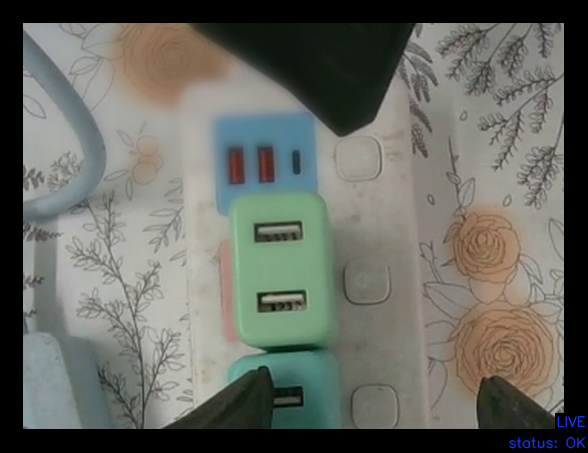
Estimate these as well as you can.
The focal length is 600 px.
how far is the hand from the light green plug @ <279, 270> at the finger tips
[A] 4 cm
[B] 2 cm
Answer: A
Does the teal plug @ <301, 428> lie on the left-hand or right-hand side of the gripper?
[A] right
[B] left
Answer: B
